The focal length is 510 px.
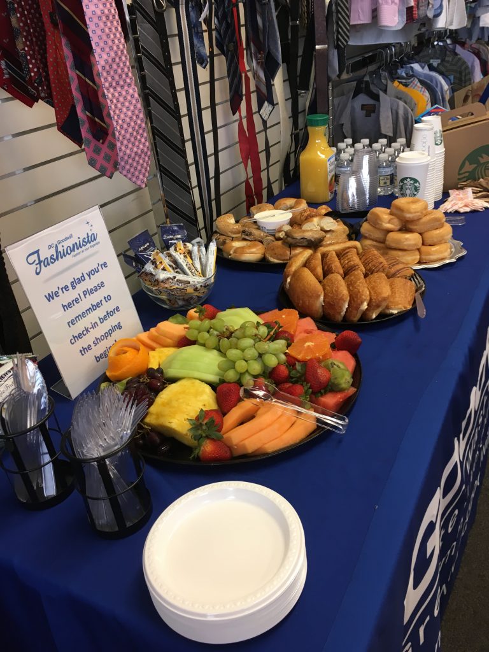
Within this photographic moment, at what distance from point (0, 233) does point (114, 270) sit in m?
0.57

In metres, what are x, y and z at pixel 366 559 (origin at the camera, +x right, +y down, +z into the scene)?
(0.19, 0.37, 0.79)

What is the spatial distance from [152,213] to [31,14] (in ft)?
3.44

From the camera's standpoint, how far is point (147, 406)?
1012mm

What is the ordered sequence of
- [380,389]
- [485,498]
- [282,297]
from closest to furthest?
[380,389] < [282,297] < [485,498]

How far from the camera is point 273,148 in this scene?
3.06 meters

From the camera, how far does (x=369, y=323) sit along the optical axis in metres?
1.36

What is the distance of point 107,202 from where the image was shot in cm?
201

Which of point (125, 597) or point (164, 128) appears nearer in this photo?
point (125, 597)

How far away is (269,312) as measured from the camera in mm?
1351

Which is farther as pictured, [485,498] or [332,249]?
[485,498]

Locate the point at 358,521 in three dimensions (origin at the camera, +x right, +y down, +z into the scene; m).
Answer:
(0.19, 0.33, 0.85)

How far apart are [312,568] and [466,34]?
17.6 feet

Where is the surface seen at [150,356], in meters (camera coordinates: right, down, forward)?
(-0.23, 0.07, 1.21)

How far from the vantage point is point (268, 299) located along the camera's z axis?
1579 mm

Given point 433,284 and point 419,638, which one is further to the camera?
point 433,284

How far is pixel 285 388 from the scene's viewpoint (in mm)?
1036

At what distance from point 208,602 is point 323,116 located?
1989mm

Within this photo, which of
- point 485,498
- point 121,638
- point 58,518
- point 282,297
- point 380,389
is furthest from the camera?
point 485,498

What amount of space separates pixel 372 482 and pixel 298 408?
7.6 inches

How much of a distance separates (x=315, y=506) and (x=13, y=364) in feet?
2.01

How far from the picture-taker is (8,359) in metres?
1.12

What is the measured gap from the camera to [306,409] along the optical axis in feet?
3.32
